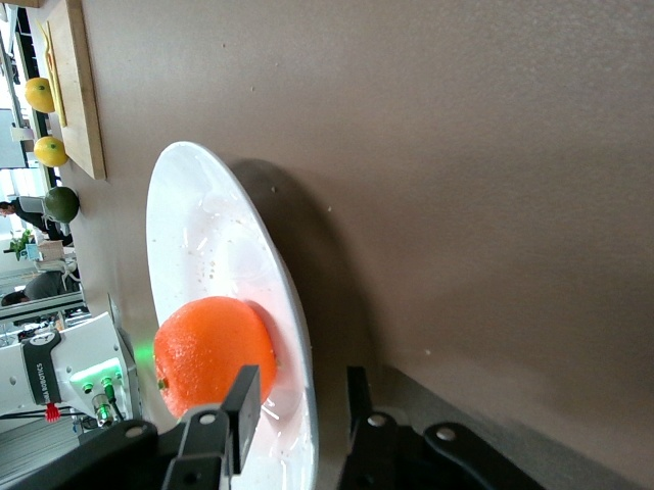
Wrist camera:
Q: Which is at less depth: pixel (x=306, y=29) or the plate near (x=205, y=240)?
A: Pixel (x=306, y=29), by the look of it.
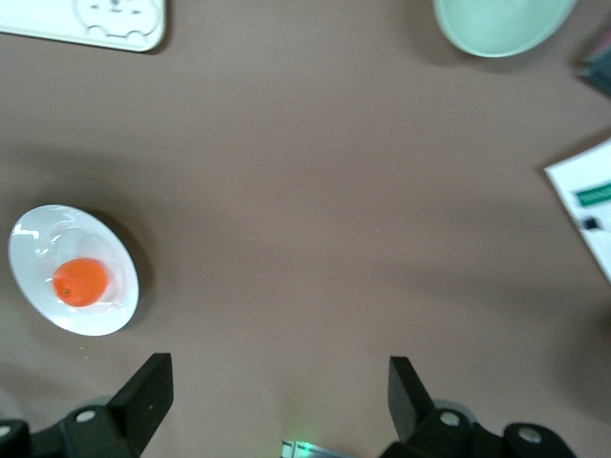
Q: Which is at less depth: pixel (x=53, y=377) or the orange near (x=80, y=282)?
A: The orange near (x=80, y=282), by the look of it.
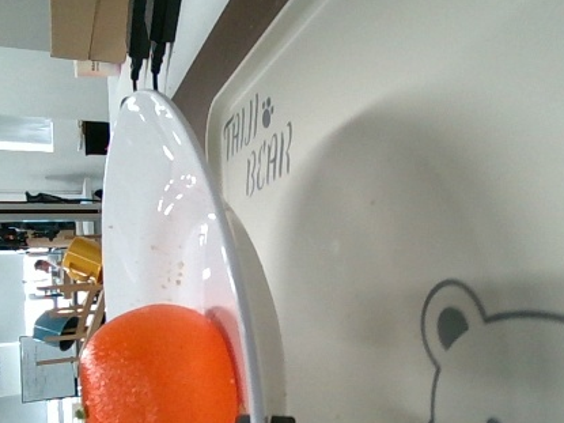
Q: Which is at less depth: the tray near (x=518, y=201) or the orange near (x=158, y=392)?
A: The tray, by the look of it.
